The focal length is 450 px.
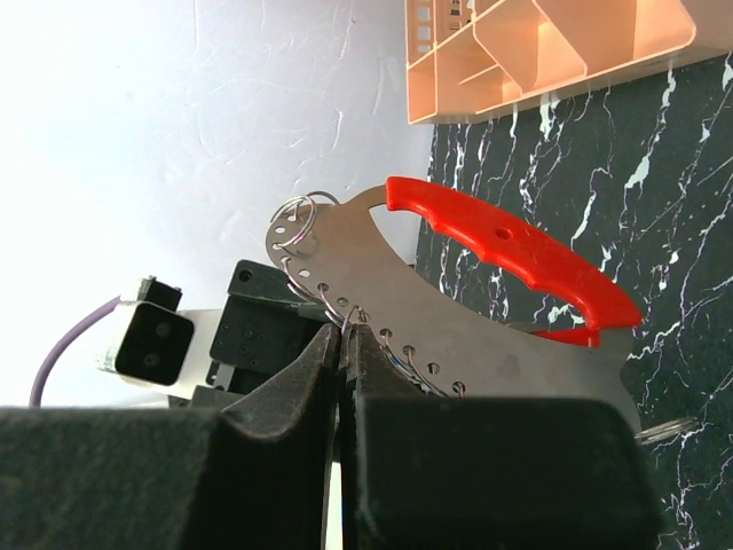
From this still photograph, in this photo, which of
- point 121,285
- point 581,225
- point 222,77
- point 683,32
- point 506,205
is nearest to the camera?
point 683,32

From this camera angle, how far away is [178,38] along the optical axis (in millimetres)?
565

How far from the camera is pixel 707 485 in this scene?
0.305m

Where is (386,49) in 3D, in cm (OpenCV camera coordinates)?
(2.7, -32.2, 63.0)

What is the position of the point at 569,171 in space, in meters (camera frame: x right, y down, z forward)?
(0.184, -0.098, 0.407)

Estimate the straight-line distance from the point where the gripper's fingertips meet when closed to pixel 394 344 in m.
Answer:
0.026

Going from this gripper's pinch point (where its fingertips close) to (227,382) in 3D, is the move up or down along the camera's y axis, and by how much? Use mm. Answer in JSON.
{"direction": "down", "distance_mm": 41}

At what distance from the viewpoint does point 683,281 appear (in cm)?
30.9

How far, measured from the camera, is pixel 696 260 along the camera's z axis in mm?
297

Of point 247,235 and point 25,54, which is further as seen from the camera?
point 247,235

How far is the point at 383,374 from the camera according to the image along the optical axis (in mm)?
95

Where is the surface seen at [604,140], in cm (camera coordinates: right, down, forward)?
(19.3, -11.3, 36.4)

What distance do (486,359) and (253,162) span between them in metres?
0.592

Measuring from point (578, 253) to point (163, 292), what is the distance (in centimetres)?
34.3

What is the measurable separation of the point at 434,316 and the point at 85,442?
14.6 cm

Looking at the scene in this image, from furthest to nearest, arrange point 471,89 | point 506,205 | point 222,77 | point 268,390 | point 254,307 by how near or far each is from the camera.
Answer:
1. point 222,77
2. point 506,205
3. point 471,89
4. point 254,307
5. point 268,390

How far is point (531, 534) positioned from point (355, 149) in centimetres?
71.1

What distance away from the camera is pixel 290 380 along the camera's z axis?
0.093 meters

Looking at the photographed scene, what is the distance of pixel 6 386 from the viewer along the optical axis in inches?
29.36

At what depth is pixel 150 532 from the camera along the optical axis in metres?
0.029

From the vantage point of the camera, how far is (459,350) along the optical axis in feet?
0.543

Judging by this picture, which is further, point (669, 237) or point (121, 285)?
point (121, 285)

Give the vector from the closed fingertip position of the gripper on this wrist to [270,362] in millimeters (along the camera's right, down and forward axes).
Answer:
(-47, 31, 107)

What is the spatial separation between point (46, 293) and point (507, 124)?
0.704 m

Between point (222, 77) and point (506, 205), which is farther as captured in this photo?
point (222, 77)

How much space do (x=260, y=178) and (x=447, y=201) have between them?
54.6 cm

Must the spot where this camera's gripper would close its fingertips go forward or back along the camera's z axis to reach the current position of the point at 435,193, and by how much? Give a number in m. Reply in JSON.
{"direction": "forward", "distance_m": 0.051}
